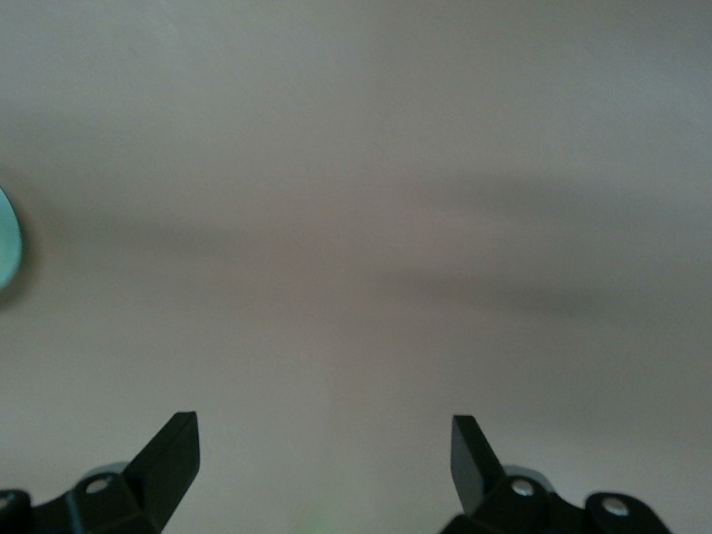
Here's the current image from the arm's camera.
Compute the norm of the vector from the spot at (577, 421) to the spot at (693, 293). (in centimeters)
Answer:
about 19.2 cm
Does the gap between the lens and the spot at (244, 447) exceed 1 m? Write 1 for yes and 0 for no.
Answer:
0
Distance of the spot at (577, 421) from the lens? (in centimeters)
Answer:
about 51.3 cm
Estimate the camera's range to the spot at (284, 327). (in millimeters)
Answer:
about 486 mm
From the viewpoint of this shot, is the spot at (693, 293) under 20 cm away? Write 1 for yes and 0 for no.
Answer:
0
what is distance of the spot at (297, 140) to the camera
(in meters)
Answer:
about 0.412 m
